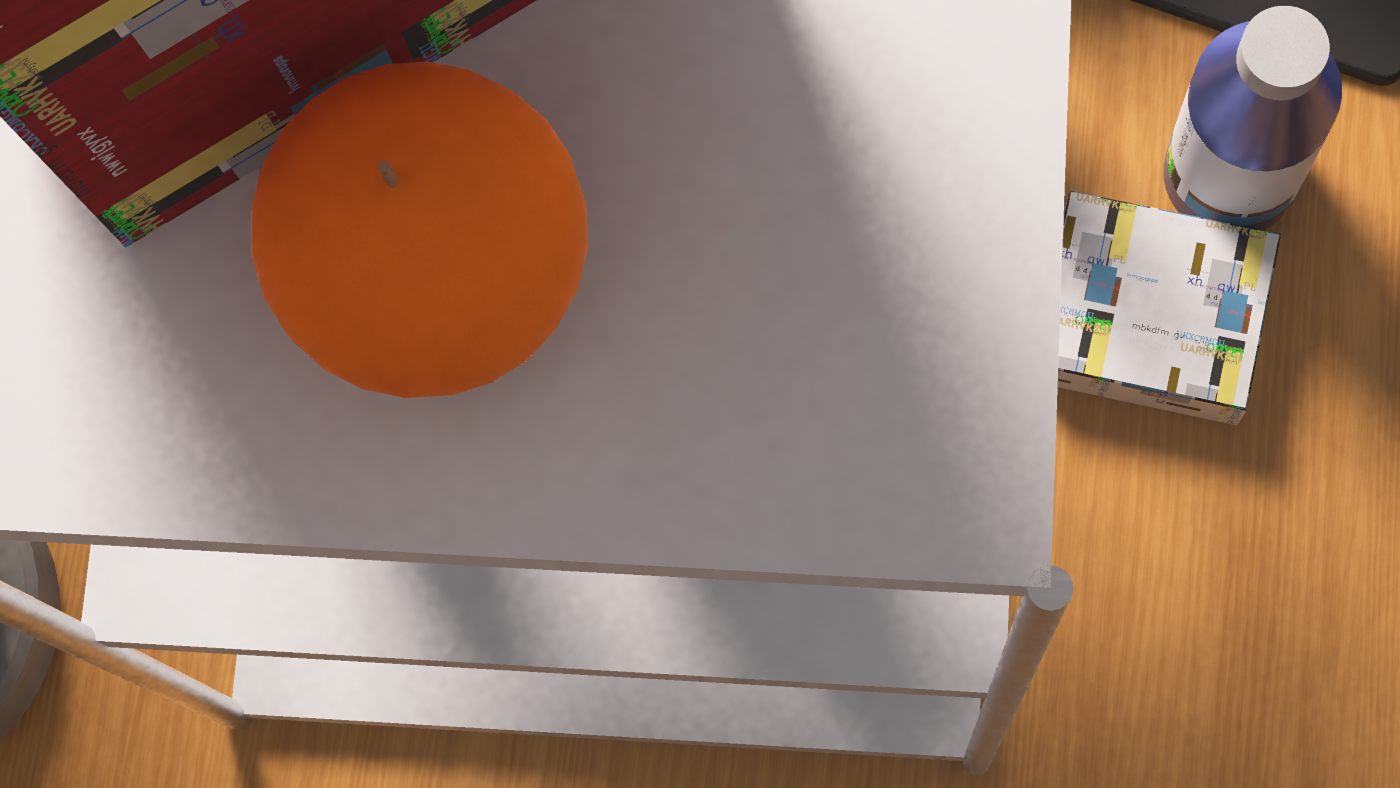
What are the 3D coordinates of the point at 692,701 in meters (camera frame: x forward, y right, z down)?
(0.968, -0.003, 0.116)

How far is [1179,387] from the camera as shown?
0.972 meters

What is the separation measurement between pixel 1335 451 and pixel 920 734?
196 millimetres

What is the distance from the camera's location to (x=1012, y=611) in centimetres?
98.3

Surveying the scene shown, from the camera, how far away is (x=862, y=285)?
60.0 cm

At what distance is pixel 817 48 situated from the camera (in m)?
0.614

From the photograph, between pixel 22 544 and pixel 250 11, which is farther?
pixel 22 544

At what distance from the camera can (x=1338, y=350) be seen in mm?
999

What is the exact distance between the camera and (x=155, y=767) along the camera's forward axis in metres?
0.989

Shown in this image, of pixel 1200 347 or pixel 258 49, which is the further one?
pixel 1200 347

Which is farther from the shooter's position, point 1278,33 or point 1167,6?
point 1167,6

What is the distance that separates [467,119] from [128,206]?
3.77 inches

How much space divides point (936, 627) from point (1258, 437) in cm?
26.7

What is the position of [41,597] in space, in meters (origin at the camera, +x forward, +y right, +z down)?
(0.981, -0.252, 0.078)

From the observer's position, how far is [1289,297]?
100.5 cm

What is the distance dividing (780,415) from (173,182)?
151mm

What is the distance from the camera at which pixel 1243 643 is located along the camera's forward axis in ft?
3.197

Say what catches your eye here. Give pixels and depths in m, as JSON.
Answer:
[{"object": "box", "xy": [1162, 306], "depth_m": 0.980}]
